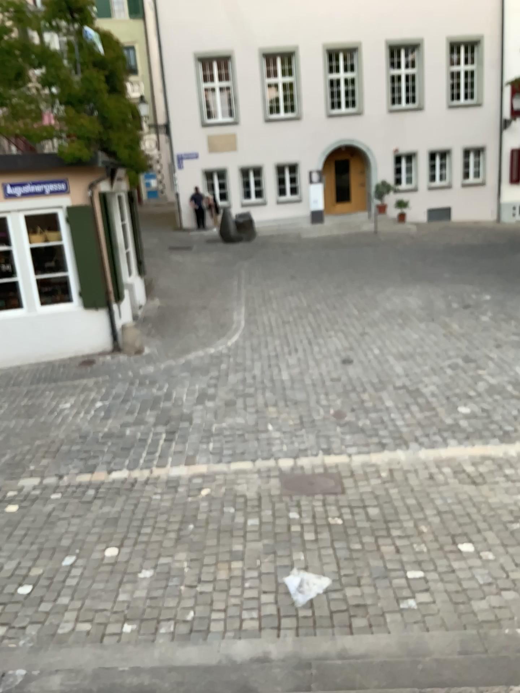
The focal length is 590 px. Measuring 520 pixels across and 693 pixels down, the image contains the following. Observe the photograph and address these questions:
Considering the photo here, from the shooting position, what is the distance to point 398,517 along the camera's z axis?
4570 mm

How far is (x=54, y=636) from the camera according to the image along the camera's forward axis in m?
3.50

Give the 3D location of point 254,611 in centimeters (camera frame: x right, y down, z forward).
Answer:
(-4, 168, 367)

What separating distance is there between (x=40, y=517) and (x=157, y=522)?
3.33 feet

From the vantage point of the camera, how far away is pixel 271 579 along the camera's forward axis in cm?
398

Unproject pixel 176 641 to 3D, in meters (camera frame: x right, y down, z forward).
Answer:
(-0.49, 1.72, 3.38)

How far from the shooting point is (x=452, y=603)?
3650 millimetres

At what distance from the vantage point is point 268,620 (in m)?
3.59

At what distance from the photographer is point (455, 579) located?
12.7 ft

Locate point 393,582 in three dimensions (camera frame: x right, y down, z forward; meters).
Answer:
(0.88, 1.58, 3.89)

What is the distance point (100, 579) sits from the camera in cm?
410

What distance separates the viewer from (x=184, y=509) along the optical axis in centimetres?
488

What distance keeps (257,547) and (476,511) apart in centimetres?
173

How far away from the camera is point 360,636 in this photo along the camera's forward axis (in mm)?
3318
